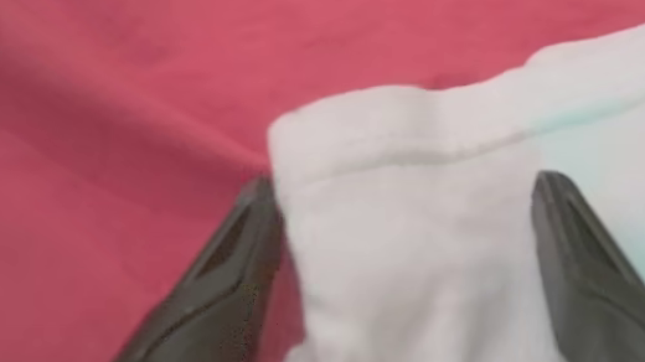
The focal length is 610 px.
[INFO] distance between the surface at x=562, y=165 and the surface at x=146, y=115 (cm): 8.3
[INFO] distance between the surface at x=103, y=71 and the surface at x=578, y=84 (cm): 10.3
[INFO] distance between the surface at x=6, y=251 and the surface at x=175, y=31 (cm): 6.3
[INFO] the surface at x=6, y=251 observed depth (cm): 12.4
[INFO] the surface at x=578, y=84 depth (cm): 11.5
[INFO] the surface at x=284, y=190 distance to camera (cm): 10.2
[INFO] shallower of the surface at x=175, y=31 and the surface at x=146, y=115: surface at x=146, y=115
